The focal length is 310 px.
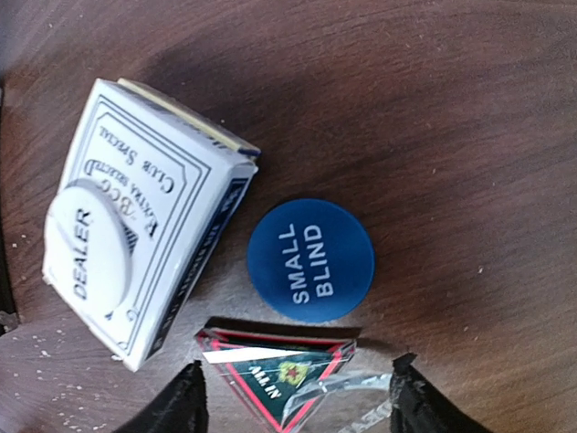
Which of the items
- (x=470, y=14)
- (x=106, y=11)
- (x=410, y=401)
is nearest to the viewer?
(x=410, y=401)

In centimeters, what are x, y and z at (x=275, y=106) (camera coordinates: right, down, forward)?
(-0.5, -4.1, 11.2)

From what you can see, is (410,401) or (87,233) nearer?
(410,401)

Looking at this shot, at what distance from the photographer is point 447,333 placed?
0.350ft

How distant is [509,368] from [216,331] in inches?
5.27

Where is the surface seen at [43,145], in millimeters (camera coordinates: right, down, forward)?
(-154, -44, 149)

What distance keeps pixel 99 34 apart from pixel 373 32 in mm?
143

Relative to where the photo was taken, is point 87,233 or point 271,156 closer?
point 87,233

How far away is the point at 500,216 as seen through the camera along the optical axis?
9.6 cm

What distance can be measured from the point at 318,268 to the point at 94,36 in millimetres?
170

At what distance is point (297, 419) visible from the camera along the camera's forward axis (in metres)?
0.124

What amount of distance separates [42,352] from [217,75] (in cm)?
25.3

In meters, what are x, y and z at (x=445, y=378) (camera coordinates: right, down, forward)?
(0.067, 0.070, 0.109)

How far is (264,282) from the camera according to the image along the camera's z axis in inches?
4.67

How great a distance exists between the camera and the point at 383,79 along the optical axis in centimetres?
10.1

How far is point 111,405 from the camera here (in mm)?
166

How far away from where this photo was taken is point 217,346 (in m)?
0.126

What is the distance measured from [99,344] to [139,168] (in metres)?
0.139

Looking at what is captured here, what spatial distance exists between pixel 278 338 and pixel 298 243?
1.69 inches

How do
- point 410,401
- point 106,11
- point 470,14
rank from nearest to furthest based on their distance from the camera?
point 410,401 < point 470,14 < point 106,11

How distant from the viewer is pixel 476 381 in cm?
10.5

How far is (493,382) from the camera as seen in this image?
103 mm
